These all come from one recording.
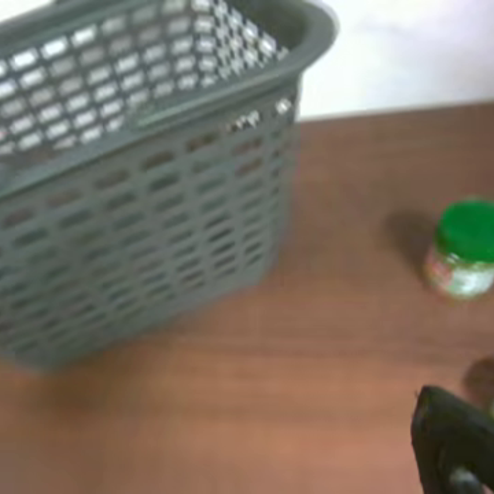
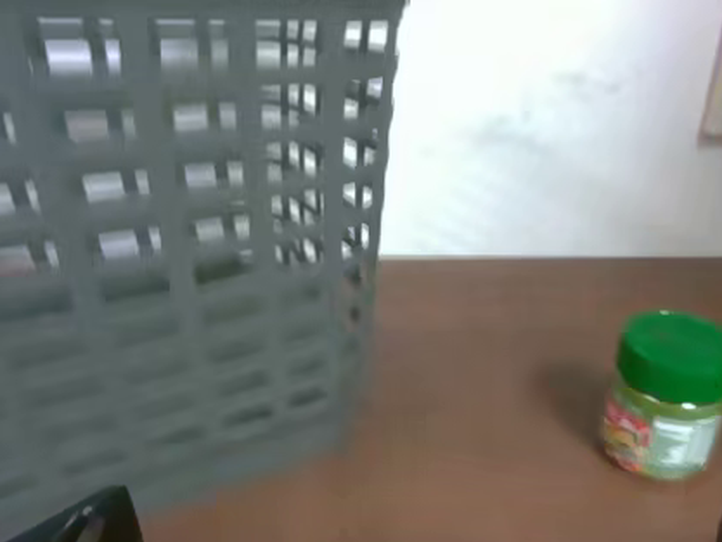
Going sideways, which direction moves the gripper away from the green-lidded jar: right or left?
Left.

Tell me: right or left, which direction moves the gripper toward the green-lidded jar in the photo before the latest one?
Right.

